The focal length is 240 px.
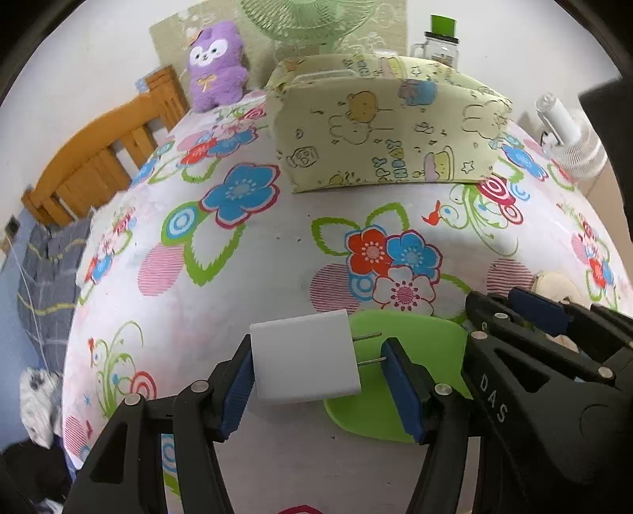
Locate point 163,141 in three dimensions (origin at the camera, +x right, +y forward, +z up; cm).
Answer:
(-30.6, 34.8, 26.5)

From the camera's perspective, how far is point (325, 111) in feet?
0.439

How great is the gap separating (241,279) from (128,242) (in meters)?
0.167

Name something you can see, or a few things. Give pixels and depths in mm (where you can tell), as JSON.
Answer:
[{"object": "white charger plug", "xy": [304, 356], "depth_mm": 99}, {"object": "glass jar", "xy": [439, 43]}, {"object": "flat green card", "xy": [415, 348], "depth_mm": 124}, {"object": "flowered tablecloth", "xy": [276, 245], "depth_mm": 178}, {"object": "purple plush", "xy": [215, 67]}]

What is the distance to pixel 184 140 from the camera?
0.324 metres

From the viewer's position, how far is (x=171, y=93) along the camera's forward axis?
0.374m

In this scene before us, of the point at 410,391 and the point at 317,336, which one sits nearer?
the point at 410,391

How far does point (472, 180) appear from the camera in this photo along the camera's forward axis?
191mm

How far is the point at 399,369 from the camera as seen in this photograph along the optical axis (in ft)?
0.281

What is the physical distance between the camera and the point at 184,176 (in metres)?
0.253

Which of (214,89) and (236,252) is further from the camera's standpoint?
(214,89)

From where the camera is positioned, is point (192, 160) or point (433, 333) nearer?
point (433, 333)

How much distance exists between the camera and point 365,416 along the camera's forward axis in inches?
4.27

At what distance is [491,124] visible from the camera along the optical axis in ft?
0.434

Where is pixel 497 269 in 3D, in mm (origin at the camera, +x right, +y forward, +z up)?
(135, 149, 6)

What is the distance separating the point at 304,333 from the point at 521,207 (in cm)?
24.4

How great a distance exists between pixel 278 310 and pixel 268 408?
0.062 m

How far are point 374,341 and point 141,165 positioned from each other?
0.790 meters
